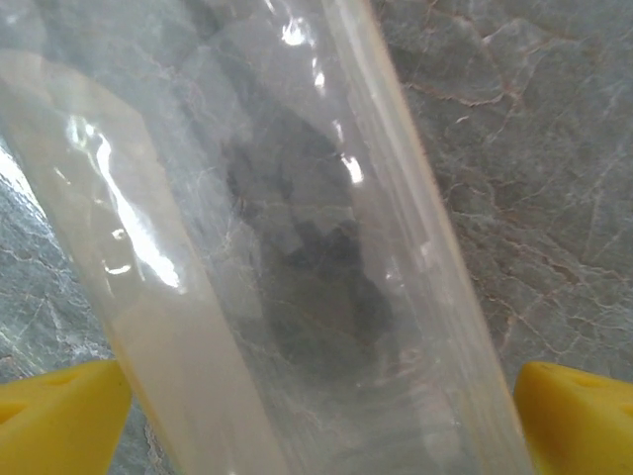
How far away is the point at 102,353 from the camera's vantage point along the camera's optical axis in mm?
128

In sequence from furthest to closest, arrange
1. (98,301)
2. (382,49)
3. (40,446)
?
(98,301)
(382,49)
(40,446)

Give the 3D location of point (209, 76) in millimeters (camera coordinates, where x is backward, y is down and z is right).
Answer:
(-106, -43, -31)

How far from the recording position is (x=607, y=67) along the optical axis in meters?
0.098

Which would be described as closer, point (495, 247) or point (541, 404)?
point (541, 404)

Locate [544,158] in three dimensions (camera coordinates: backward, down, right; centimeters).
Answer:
(-10.4, -2.1, 6.1)

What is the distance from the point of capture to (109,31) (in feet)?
0.344

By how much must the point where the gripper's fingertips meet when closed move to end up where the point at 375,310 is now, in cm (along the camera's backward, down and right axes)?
(-2.4, -1.2, 1.6)

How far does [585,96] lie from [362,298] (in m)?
0.081

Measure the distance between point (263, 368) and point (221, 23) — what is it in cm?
10.3

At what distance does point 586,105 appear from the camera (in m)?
0.101

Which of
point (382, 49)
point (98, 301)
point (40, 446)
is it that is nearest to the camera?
point (40, 446)

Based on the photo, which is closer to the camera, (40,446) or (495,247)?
(40,446)

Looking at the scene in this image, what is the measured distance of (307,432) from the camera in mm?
129

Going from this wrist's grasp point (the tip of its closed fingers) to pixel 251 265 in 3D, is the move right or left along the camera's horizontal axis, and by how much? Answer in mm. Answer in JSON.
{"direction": "left", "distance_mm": 21}

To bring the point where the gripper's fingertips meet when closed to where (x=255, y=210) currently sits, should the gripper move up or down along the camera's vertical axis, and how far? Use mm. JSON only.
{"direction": "up", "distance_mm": 42}

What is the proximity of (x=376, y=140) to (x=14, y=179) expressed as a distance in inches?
4.31

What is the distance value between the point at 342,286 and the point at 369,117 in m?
0.049

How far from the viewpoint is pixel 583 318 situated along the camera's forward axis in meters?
0.114

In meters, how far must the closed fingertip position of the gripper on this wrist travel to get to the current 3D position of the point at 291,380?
0.035

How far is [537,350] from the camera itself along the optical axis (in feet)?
0.384

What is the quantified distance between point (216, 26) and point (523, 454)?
159mm

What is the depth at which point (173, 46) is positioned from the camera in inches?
4.12

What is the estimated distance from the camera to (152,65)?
106 mm

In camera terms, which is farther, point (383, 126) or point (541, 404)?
point (383, 126)

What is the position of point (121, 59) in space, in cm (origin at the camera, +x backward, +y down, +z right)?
(-10.6, -4.8, -5.5)

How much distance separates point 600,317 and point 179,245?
127mm
